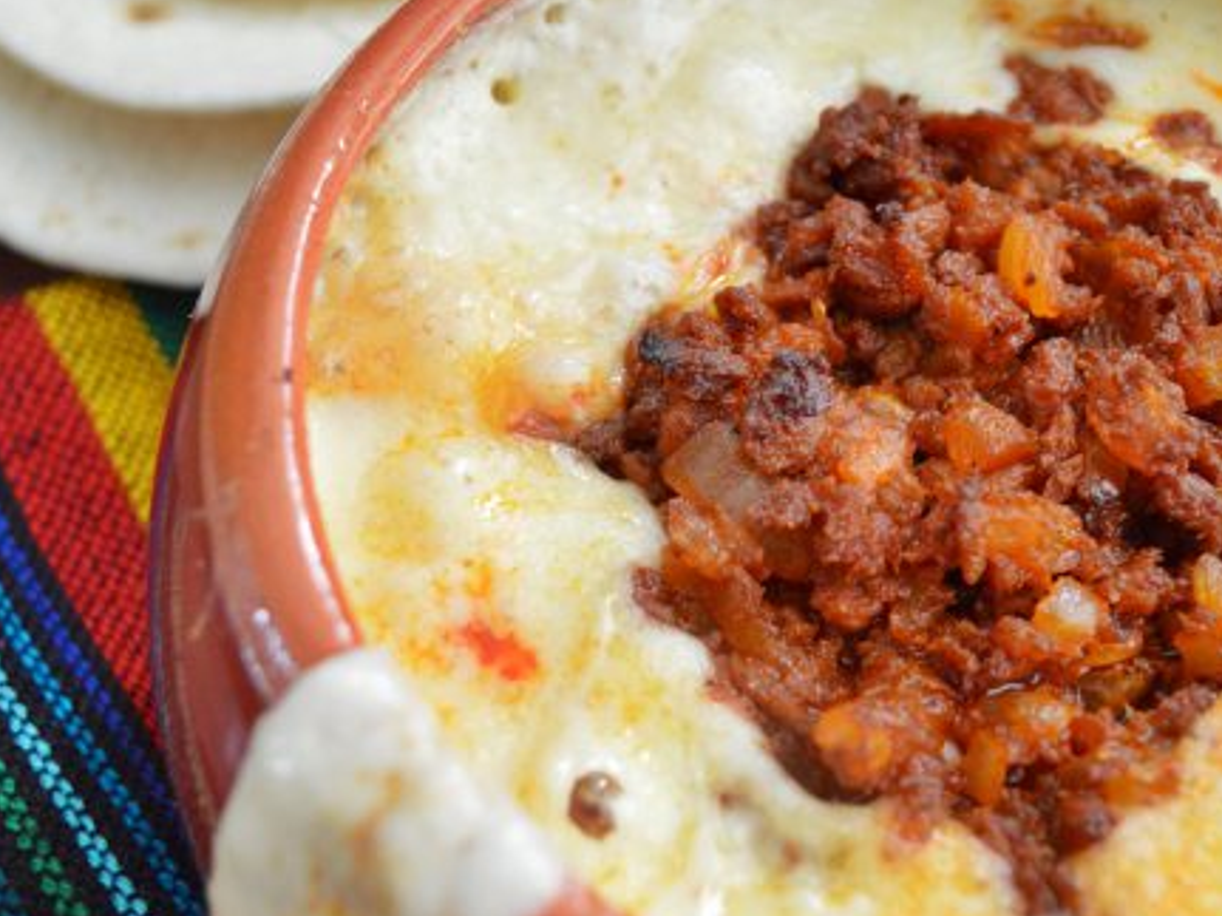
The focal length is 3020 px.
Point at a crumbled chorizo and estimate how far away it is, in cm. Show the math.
Location: (993, 458)
Opposite edges: (781, 755), (1197, 117)
Size in the image = sqrt((1197 - 781)^2 + (755 - 117)^2) = 762 px
Actual size: about 6.0 cm
Distance = focal length * actual size / size in the image = 3020 * 6.0 / 762 = 23.8 cm
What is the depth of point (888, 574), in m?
0.232
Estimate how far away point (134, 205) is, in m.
0.327
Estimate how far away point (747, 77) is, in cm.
25.8
